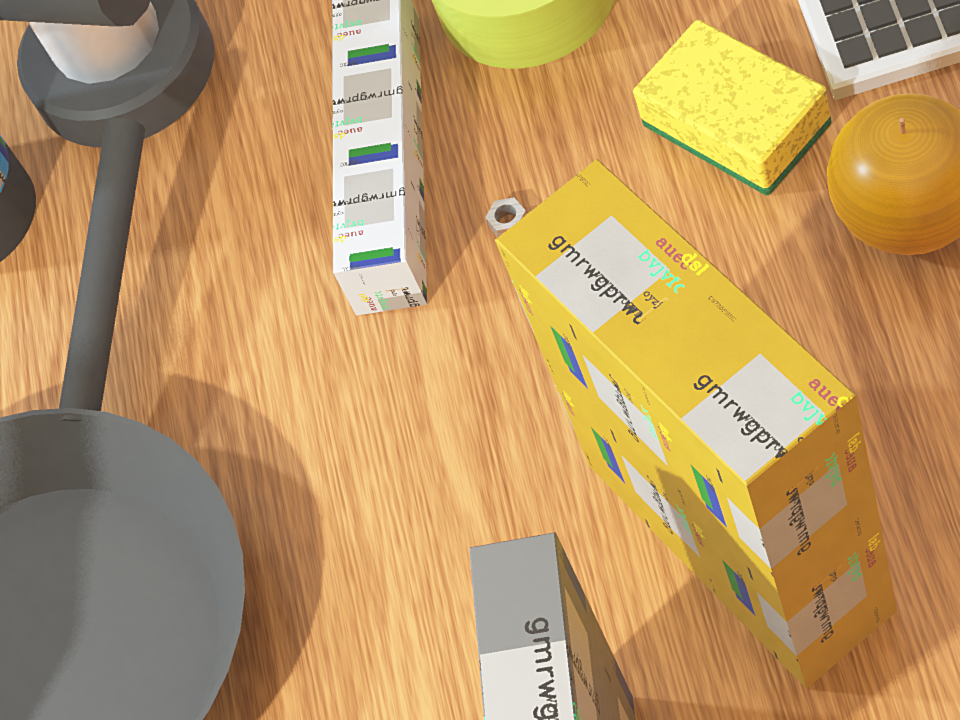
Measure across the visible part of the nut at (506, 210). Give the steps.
Actual size ≈ 2.0 cm
Opposite edges: (489, 224), (518, 202)
Size in pixels = √((518 - 489)² + (224 - 202)²) = 36 px
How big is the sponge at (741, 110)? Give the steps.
Actual size ≈ 9.4 cm
Opposite edges: (658, 63), (808, 148)
Size in pixels = √((808 - 658)² + (148 - 63)²) = 172 px
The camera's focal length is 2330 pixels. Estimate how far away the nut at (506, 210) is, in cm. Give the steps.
Depth = focal length · actual size / size in pixels = 2330 · 2.0 / 36 = 129.4 cm
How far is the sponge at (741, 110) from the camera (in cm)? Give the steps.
Depth = focal length · actual size / size in pixels = 2330 · 9.4 / 172 = 127.3 cm
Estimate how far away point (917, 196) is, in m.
1.14
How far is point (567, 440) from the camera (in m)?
1.19
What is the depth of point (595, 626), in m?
1.03
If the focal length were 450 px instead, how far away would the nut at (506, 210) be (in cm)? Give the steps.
Depth = focal length · actual size / size in pixels = 450 · 2.0 / 36 = 25.0 cm
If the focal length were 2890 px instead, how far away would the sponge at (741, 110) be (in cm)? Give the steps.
Depth = focal length · actual size / size in pixels = 2890 · 9.4 / 172 = 157.9 cm
